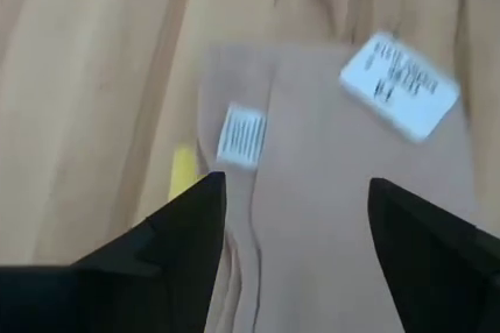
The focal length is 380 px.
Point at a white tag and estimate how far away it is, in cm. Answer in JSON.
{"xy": [399, 86], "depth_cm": 18.0}
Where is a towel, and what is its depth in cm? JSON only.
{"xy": [356, 193], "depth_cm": 16.8}
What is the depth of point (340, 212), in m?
0.17
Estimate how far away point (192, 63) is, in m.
0.20
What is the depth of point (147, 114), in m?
0.19
